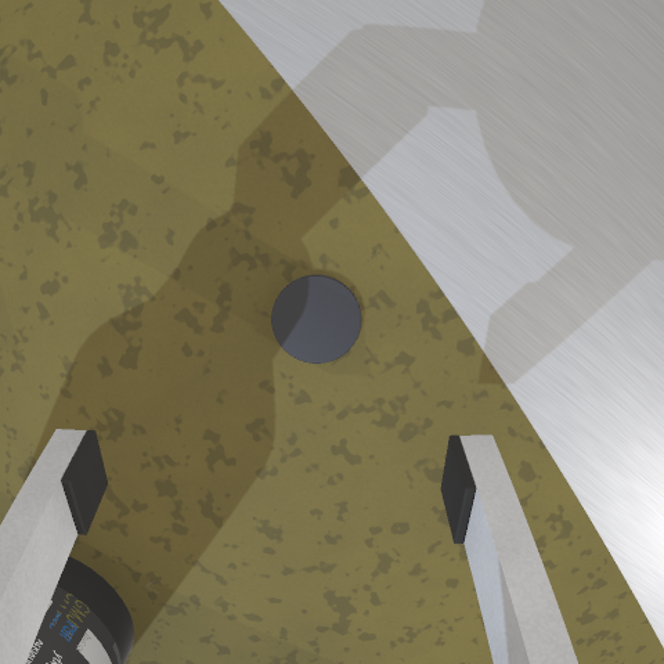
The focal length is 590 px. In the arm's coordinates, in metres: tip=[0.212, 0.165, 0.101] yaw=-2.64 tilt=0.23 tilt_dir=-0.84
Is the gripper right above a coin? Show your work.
Coin: pixel (316, 318)
Spot straight below the gripper: (283, 416)
Gap right in the picture ≈ 0.009 m
Gap up in the picture ≈ 0.027 m
Picture right, in the arm's axes = (cos(yaw), sin(yaw)) = (cos(-2.64), sin(-2.64)) = (-0.877, -0.481)
Picture up, in the arm's axes = (-sin(yaw), cos(yaw)) = (0.481, -0.877)
Move = gap right × picture right + gap up × picture up = 0.009 × (-0.877, -0.481) + 0.027 × (0.481, -0.877) = (0.005, -0.028) m
Target = tip + move = (0.212, 0.165) + (0.005, -0.028) = (0.217, 0.137) m
Distance to move = √(0.005² + (-0.028)²) = 0.028 m
Lined up (within 0.02 m)? 0.028 ≥ 0.02, so no
